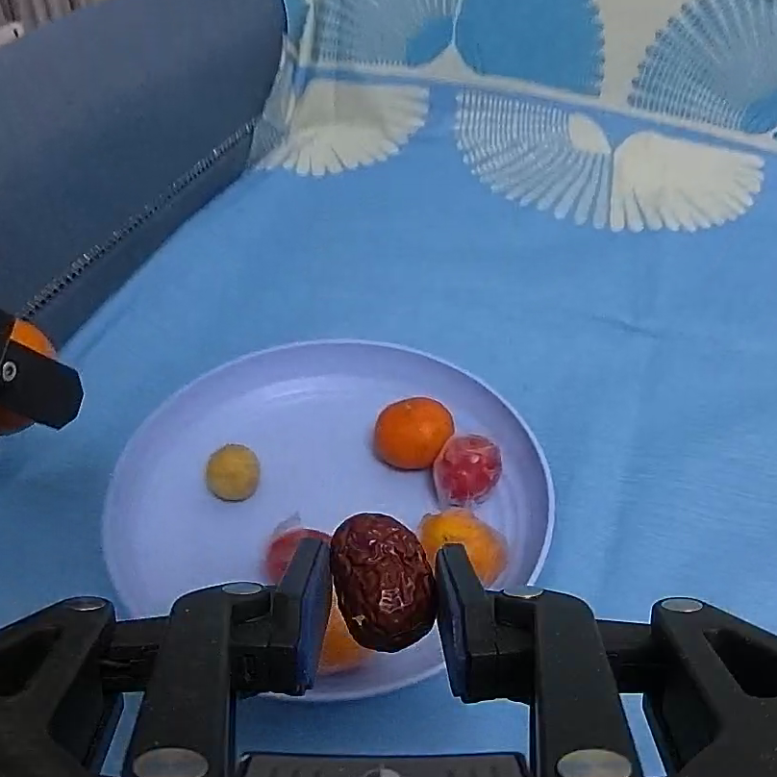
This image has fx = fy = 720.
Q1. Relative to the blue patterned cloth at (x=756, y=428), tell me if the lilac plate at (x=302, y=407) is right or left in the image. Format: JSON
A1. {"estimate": "left"}

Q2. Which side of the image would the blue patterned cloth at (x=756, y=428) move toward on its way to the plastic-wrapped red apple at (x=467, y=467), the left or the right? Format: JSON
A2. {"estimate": "left"}

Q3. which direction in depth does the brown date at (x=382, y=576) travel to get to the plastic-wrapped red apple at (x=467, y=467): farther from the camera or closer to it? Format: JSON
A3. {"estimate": "farther"}

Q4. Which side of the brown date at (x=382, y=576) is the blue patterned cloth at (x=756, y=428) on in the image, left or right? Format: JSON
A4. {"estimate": "right"}

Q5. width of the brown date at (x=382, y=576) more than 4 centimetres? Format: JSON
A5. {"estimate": false}

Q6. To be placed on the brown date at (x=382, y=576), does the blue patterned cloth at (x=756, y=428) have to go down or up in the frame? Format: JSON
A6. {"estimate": "down"}

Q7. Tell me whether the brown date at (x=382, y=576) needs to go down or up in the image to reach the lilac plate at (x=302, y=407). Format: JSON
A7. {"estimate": "up"}

